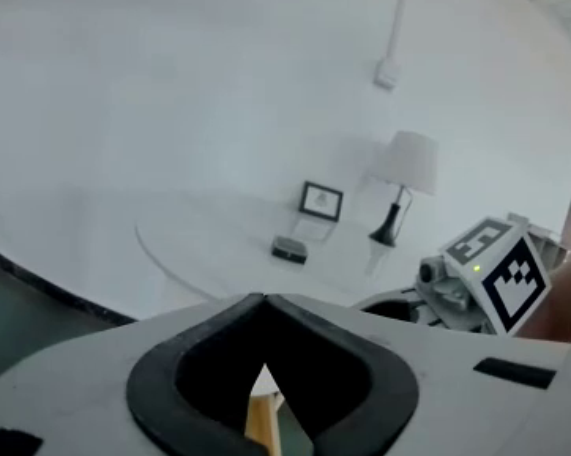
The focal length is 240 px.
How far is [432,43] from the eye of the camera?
29.22 inches

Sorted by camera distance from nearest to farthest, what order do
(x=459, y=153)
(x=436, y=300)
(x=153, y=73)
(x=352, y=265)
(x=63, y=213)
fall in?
(x=436, y=300)
(x=352, y=265)
(x=153, y=73)
(x=63, y=213)
(x=459, y=153)

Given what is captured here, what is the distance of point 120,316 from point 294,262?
90.3 cm

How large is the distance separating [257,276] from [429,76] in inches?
40.39

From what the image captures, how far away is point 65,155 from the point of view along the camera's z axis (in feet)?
2.153

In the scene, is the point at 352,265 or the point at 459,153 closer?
the point at 352,265

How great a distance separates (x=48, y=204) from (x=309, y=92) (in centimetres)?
112.8

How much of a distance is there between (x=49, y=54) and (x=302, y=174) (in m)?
1.121

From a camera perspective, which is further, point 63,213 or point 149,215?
point 63,213

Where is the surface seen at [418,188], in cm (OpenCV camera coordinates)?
(39.1, -10.2, 65.7)

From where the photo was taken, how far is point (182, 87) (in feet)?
2.168

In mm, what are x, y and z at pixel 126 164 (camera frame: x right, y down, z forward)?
(-560, -206, 714)

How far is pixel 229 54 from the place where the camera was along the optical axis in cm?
64.9

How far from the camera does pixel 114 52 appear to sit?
1.862ft

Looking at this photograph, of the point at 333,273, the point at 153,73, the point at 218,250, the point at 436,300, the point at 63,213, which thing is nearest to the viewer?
the point at 436,300

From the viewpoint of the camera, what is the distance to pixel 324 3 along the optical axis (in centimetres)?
63.2

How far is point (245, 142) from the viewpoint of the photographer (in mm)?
761

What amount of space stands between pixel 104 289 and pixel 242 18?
120.0 cm

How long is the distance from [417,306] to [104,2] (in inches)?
47.87

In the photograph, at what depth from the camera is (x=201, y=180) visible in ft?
2.549

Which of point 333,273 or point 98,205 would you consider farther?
point 98,205

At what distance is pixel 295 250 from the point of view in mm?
443

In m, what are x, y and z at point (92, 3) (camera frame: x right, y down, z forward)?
(-0.723, -0.813, 0.470)
